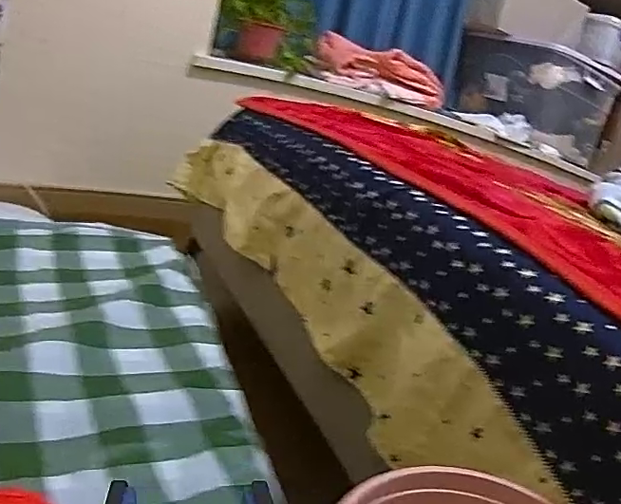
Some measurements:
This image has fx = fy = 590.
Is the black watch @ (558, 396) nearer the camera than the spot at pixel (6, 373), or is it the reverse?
No black watch visible.
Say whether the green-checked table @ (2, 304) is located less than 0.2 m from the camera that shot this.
No.
